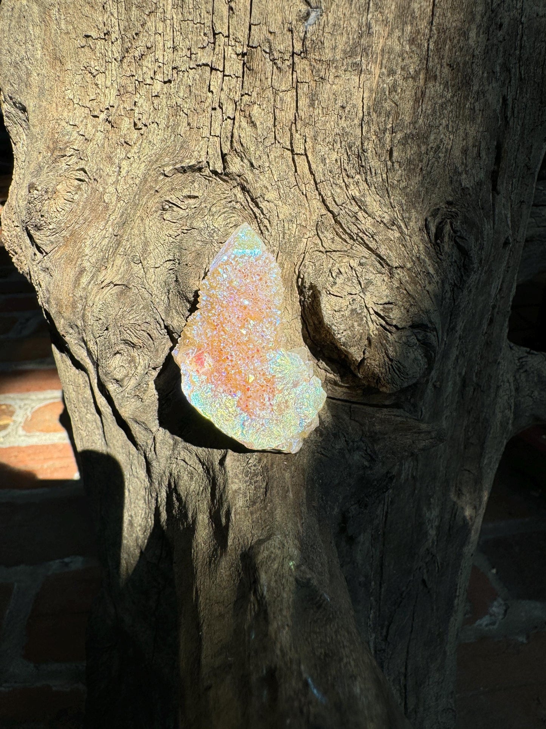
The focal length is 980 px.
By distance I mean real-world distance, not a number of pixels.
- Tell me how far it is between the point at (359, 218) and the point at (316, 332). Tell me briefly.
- 3cm
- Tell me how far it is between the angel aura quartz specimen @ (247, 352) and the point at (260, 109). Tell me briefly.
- 6cm
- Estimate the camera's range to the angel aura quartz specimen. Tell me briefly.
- About 21cm from the camera.
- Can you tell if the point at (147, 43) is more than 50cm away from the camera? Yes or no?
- No.
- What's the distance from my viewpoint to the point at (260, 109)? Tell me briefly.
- Maybe 22cm.
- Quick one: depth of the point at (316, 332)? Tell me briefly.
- About 22cm.
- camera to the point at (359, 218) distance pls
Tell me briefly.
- Somewhere near 22cm.
